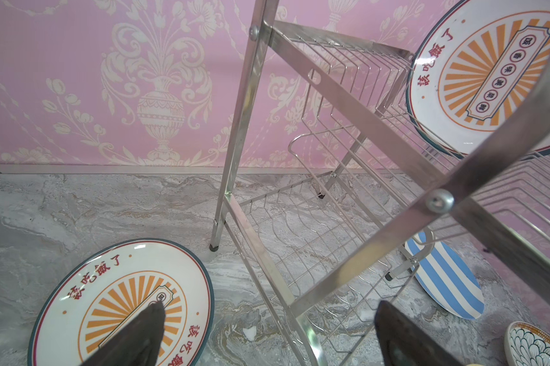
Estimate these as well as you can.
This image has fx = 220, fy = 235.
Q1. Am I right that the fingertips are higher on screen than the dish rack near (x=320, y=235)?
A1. Nope.

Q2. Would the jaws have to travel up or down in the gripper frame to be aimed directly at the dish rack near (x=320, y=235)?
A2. Down.

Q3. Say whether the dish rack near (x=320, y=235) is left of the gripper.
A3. Nope.

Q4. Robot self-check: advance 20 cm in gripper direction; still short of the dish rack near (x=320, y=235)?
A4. Yep.

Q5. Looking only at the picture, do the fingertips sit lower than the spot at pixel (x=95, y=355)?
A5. Nope.

